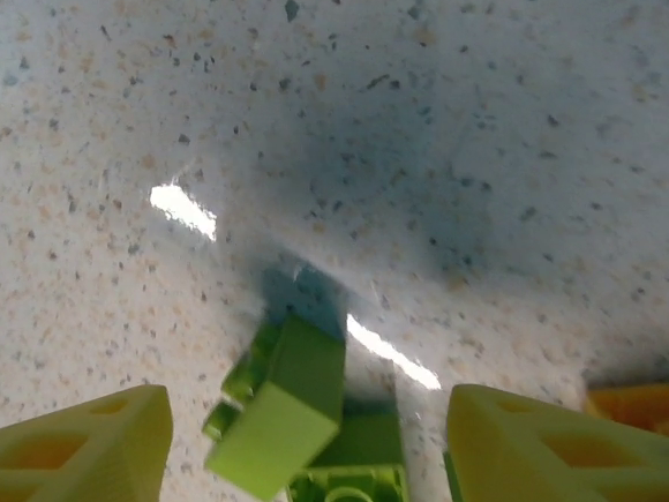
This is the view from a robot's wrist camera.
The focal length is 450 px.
Operator: Poking the tilted green lego seen at 284,414 so it drifts away from the orange lego seen at 629,401: left or right side, as the camera sees it?
A) left
B) right
Robot: B
Operator: Would it be false to say the orange lego seen at 629,401 is to the right of the tilted green lego seen at 284,414 from the camera's view?
A) yes
B) no
Robot: B
